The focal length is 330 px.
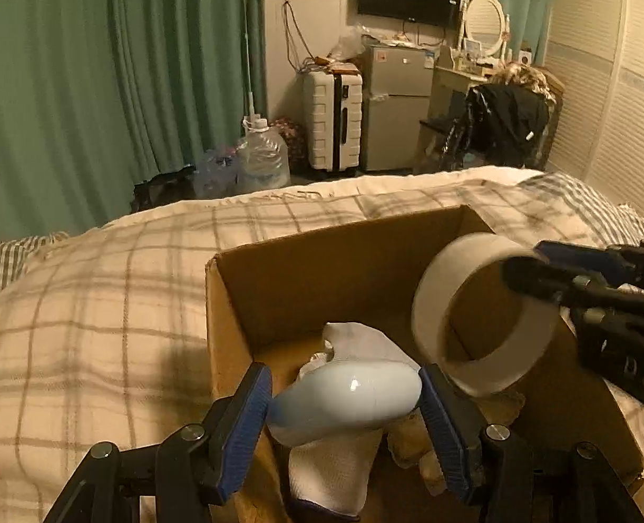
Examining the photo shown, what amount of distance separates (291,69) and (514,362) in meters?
2.11

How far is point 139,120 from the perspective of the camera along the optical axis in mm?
1706

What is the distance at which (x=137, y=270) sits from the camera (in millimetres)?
269

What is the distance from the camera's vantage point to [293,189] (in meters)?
0.57

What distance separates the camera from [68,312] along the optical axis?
210 mm

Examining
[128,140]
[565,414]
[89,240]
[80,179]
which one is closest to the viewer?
[565,414]

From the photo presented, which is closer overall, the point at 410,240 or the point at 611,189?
the point at 410,240

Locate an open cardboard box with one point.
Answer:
(230, 307)

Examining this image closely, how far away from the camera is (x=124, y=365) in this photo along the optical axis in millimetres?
203

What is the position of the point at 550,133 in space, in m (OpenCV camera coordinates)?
(1.801, -1.083, 1.986)

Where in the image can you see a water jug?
[261,154]

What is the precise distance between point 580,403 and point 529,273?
0.09 m

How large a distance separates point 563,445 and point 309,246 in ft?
0.70

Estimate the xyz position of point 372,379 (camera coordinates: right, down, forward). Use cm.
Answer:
(1.4, 3.4, 8.9)

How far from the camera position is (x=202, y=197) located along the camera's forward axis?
168.7 centimetres

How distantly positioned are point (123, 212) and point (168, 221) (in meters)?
1.59

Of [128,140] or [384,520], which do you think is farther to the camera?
[128,140]

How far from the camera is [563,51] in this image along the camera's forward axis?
1658 millimetres

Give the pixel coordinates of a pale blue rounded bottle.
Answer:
(351, 394)

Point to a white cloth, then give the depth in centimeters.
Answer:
(330, 465), 16.5 centimeters

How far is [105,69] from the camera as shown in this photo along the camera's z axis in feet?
4.26
